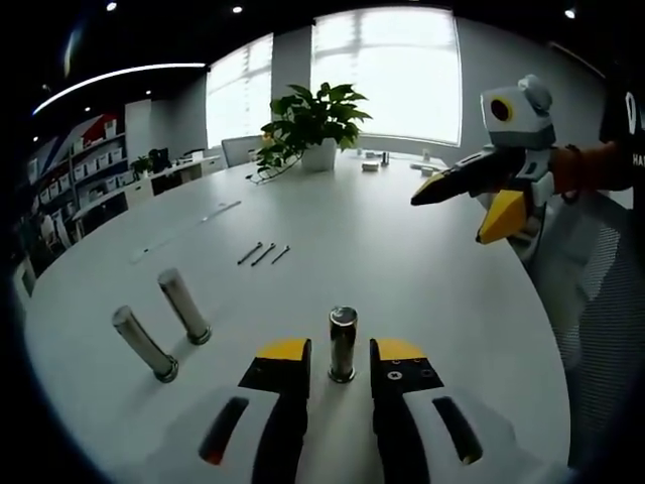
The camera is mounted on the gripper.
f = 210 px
deeper of the spot at pixel 321,182 and the spot at pixel 363,137	The spot at pixel 363,137.
farther of the potted plant near 313,125 and the spot at pixel 329,229	The potted plant near 313,125.
Distance (the spot at pixel 474,276, the potted plant near 313,125)	0.69 meters.
distance the spot at pixel 454,335 to the spot at pixel 321,182	0.56 meters.
depth to the spot at pixel 474,276	0.22 meters.
the spot at pixel 454,335 distance from lens	0.15 meters.
